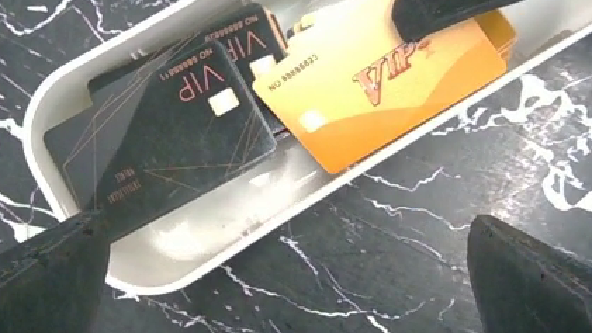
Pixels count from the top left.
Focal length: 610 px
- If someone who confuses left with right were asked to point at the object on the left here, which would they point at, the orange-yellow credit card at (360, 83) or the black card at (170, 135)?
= the orange-yellow credit card
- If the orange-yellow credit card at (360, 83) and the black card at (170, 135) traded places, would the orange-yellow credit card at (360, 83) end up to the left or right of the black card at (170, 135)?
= left
